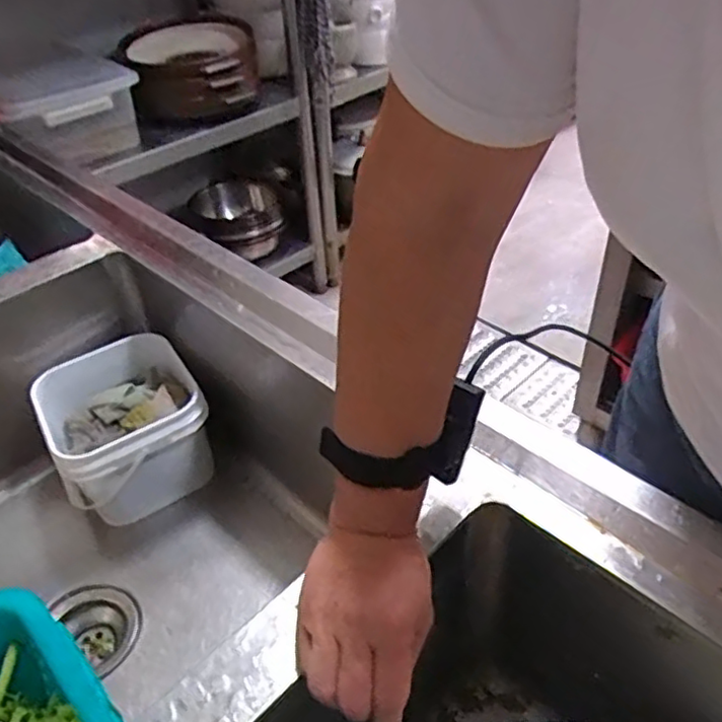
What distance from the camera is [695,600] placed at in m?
0.42

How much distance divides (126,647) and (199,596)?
0.283 feet

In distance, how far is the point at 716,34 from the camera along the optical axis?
17.9 cm

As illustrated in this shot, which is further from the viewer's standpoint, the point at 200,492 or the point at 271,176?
the point at 271,176

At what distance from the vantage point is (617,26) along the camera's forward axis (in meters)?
0.22

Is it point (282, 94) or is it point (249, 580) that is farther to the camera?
point (282, 94)

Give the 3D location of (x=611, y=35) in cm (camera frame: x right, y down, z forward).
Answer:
(8.4, -10.9, 21.9)

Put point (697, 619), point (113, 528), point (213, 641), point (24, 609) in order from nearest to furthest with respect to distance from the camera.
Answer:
point (24, 609) < point (697, 619) < point (213, 641) < point (113, 528)

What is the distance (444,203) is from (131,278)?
60.7 cm

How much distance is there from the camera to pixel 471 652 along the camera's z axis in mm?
631

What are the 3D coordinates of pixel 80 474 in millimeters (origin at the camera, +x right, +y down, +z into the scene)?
(-309, 124, 722)

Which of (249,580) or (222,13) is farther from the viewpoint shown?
(222,13)

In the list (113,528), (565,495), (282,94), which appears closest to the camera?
(565,495)

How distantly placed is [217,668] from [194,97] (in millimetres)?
1385

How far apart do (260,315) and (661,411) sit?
0.41 m

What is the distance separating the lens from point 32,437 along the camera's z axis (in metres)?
0.93

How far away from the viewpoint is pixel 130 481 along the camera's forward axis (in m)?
0.75

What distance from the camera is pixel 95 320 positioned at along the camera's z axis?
887 millimetres

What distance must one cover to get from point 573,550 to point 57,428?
654 mm

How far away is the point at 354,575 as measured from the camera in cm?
40.1

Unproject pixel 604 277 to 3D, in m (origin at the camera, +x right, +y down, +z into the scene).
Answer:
(0.455, -0.156, 1.225)

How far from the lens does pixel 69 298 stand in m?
0.83

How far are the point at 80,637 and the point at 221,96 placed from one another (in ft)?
4.04
